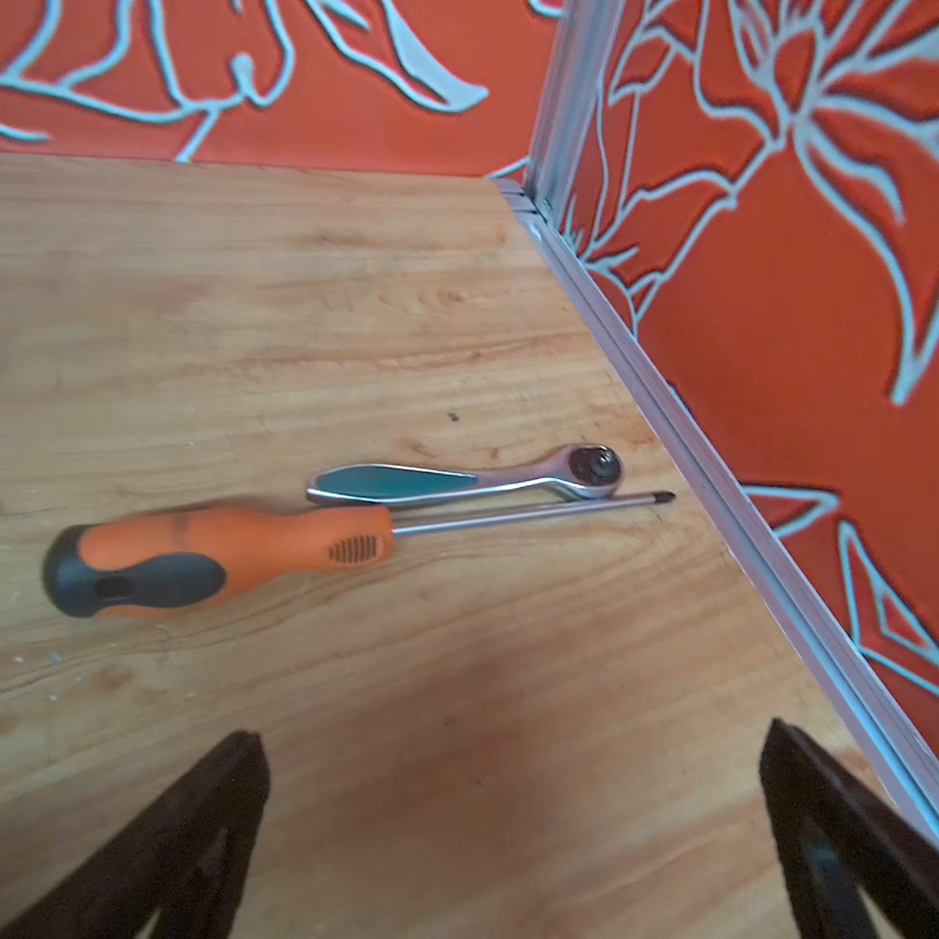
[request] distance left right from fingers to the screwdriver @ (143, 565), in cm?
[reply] left 12.2
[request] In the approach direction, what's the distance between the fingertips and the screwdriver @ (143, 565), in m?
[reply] 0.074
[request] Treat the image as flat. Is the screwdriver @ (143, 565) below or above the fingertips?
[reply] above
